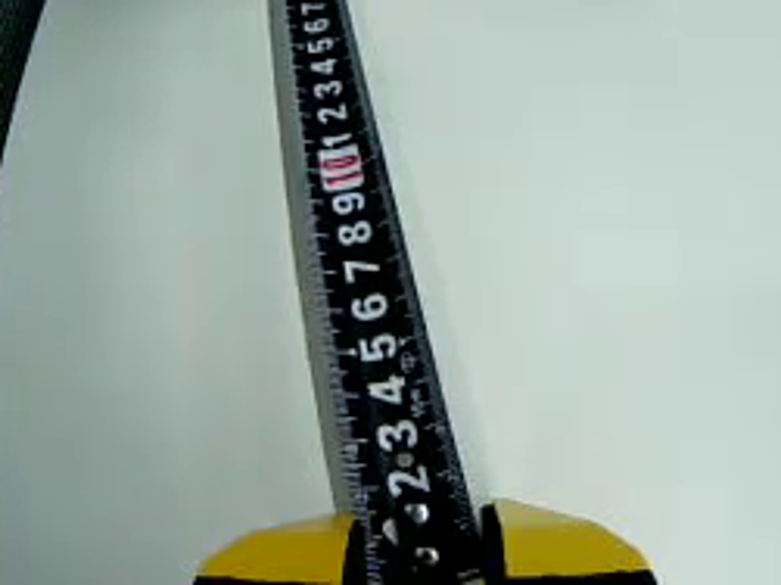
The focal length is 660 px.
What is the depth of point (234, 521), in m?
0.131
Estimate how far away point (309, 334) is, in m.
0.154
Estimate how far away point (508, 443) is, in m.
0.138
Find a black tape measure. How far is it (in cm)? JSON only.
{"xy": [402, 483], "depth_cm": 12.6}
